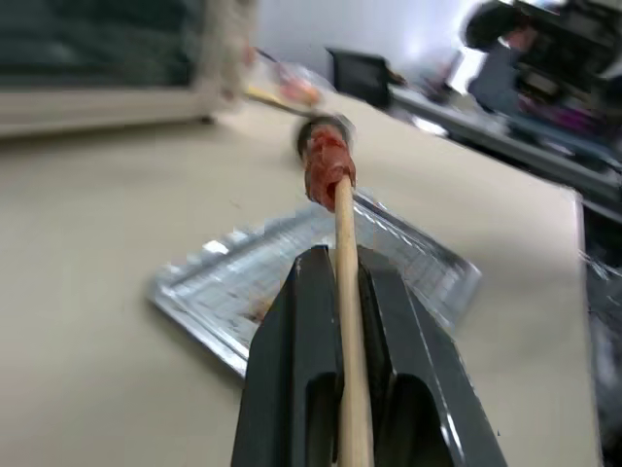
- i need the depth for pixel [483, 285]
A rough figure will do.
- 32 cm
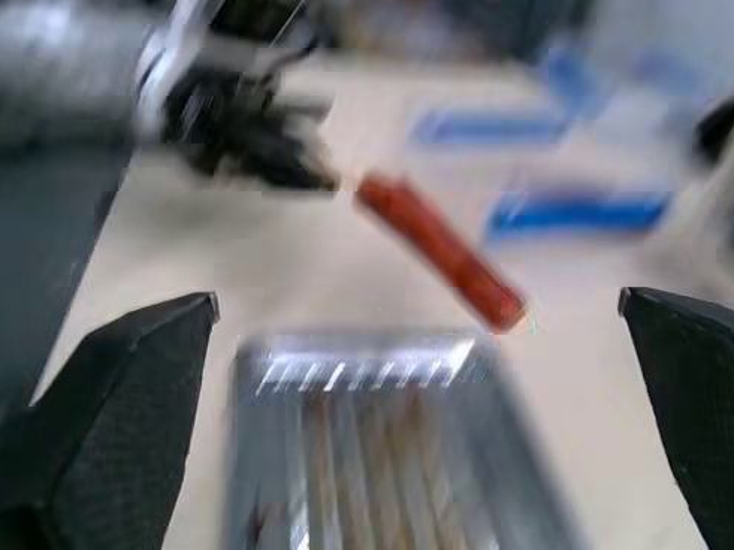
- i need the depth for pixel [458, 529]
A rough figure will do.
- 23 cm
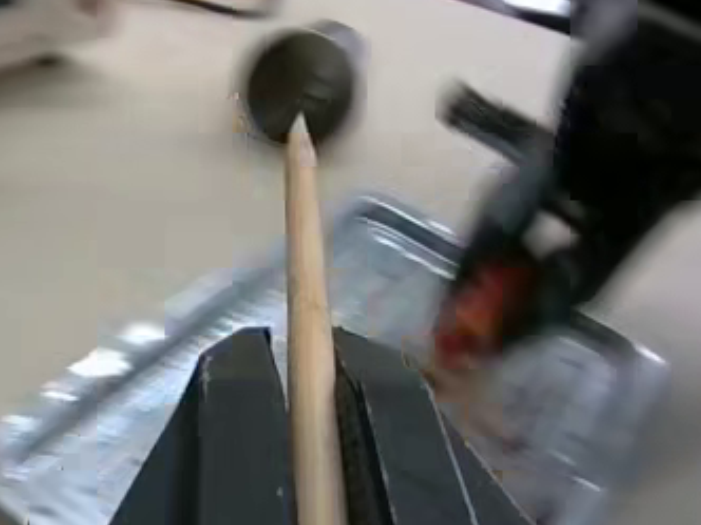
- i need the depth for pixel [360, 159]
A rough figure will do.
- 46 cm
